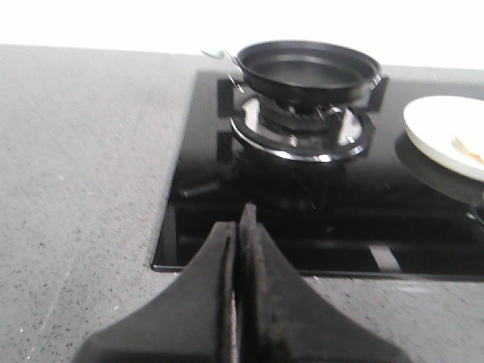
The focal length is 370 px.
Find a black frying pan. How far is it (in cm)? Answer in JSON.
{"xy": [299, 73], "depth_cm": 47.2}
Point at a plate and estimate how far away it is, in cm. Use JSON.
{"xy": [435, 119], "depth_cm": 48.4}
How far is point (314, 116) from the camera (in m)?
0.423
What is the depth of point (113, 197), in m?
0.351
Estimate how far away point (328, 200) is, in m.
0.358
